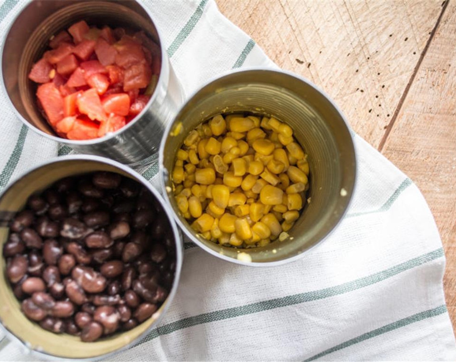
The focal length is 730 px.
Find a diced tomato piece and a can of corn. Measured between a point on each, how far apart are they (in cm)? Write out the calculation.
Diced tomato piece: pixel (51, 102), depth ≈ 30.0 cm
Can of corn: pixel (308, 134), depth ≈ 30.8 cm
Gap in the image plane ≈ 10.7 cm
Depth gap = 30.8 - 30.0 = 0.8 cm
Straight-line distance = sqrt(gap in the image plane^2 + depth gap^2) = sqrt(10.7^2 + 0.8^2) = 10.7 cm
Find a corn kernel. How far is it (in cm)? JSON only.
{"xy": [241, 124], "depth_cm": 31.3}
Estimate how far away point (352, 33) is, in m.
0.34
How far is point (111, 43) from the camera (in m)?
0.31
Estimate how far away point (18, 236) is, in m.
0.29
